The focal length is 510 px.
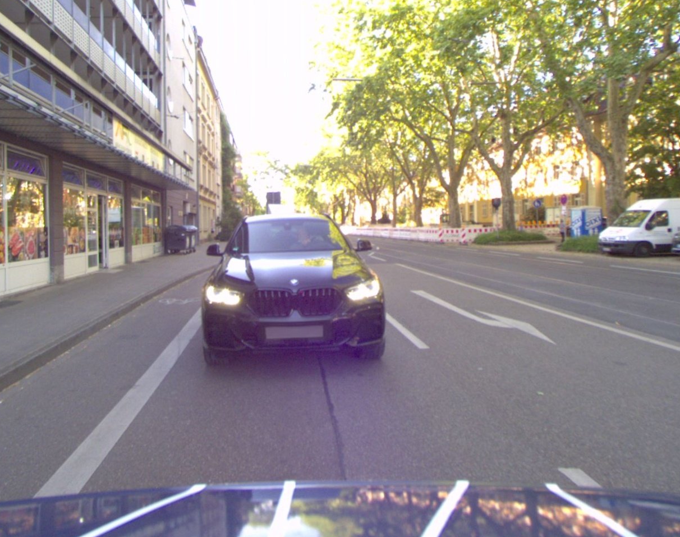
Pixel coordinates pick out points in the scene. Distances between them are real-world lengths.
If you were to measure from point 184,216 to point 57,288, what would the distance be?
18489 mm

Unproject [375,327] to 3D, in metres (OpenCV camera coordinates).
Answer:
(0.32, 0.60, 5.42)

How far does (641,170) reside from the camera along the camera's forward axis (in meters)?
34.8

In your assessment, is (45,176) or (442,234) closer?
(45,176)

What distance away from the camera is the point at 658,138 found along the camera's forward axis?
35165mm

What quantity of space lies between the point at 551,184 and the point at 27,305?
5058 centimetres

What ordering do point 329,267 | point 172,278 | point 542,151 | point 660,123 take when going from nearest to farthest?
point 329,267 < point 172,278 < point 660,123 < point 542,151

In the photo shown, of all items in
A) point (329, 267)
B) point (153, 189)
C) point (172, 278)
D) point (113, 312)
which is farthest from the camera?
point (153, 189)

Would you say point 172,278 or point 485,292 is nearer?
point 485,292

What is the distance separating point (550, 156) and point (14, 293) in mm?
50899

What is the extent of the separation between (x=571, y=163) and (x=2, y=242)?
4818cm

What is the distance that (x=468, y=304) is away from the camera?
10503 millimetres

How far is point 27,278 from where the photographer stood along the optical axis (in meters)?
10.2

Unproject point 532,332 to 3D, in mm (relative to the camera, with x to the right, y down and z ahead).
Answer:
(2780, 908, 8023)

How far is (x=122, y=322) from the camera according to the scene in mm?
8699

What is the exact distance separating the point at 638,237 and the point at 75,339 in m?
21.2

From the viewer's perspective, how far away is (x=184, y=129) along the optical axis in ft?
96.2

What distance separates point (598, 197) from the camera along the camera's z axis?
1764 inches

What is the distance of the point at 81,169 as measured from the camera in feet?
42.0

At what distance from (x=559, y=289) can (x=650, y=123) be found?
1022 inches

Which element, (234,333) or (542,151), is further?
(542,151)

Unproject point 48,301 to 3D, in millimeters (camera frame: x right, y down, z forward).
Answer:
(-5926, 663, 9842)

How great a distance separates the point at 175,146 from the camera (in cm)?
2642
